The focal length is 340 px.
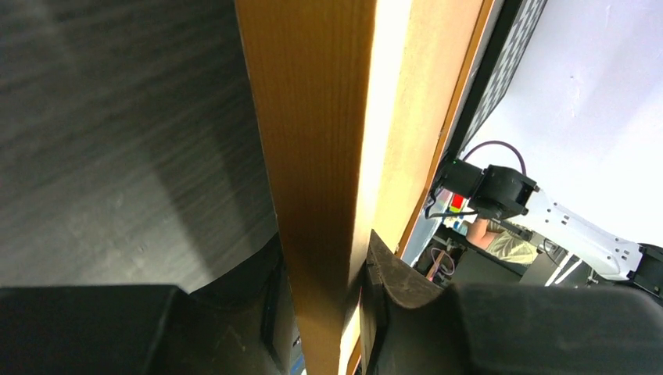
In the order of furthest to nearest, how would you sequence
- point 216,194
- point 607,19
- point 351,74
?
point 607,19, point 216,194, point 351,74

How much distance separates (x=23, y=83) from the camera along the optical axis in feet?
0.250

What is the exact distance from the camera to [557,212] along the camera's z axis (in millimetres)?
560

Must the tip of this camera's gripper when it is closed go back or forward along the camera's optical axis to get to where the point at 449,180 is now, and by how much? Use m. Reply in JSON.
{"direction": "forward", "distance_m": 0.480}

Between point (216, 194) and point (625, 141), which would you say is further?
point (625, 141)

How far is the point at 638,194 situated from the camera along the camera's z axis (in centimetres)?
75.9

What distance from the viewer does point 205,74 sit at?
0.116 m

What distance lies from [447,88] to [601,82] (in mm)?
523

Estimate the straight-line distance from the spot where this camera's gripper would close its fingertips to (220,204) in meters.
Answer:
0.050

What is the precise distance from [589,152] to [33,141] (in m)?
0.962

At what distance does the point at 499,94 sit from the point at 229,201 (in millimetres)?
721

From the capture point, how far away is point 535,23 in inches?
25.73

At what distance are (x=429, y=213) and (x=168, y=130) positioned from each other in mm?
675

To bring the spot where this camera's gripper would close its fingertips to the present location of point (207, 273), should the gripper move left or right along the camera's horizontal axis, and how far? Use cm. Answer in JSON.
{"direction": "left", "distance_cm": 6.0}

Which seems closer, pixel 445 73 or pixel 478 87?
pixel 445 73

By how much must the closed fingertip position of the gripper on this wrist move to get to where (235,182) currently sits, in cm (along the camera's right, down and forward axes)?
(-4.2, -2.1, 0.8)

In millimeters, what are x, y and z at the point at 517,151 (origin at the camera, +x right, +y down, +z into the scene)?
(481, -97, 866)

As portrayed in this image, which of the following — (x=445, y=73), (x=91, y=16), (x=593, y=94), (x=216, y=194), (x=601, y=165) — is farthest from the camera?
(x=601, y=165)

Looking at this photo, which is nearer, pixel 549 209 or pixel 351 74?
pixel 351 74

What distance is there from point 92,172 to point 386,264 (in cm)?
9.1

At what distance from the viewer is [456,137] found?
1.946ft

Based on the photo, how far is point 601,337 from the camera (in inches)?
1.28

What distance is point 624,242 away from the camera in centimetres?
54.7

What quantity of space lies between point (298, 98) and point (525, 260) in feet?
6.400

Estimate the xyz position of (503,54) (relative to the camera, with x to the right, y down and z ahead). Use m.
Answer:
(0.256, -0.202, 0.499)

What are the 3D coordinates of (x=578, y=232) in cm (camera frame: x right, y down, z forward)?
(40.6, 7.0, 54.8)

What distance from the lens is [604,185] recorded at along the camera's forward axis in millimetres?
791
